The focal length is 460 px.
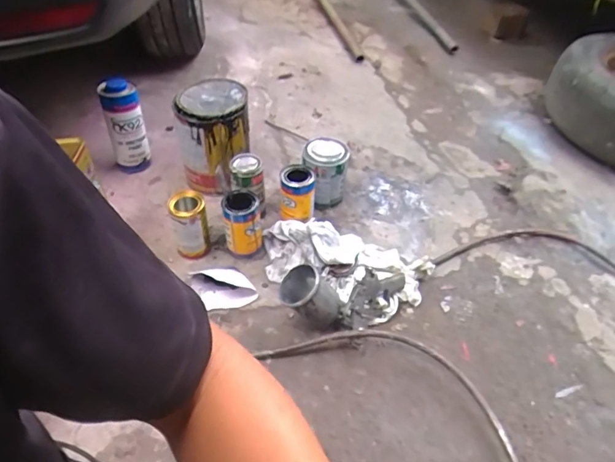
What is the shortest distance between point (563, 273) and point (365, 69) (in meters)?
0.920

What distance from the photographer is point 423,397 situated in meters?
0.782

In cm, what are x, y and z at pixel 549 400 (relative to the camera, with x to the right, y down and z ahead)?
(40.8, 28.6, 78.2)

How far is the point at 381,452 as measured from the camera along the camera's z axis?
0.716 m

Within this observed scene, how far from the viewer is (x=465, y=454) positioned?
719 millimetres

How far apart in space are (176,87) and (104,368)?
4.199ft

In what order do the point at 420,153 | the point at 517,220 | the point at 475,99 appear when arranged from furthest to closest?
the point at 475,99
the point at 420,153
the point at 517,220

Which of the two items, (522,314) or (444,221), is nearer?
(522,314)

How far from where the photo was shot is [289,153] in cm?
120.7

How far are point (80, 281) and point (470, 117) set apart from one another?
1.380 m

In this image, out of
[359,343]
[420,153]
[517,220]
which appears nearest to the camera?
[359,343]

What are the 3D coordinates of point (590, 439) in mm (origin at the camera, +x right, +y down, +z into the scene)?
(454, 334, 744)

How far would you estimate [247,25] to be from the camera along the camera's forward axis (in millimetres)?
1882

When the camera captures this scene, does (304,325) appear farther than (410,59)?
No

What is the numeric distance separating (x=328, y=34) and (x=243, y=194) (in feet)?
3.551

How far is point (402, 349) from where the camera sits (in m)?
0.832

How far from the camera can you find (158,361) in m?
0.255

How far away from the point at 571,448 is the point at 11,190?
847 mm

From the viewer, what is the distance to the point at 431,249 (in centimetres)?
98.1

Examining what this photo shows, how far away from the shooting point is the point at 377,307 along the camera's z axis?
85.8 centimetres

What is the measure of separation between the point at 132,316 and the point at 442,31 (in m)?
1.857

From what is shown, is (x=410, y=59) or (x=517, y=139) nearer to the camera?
(x=517, y=139)

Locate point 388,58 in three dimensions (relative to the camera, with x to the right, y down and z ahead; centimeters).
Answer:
(29.4, -62.4, 167.6)
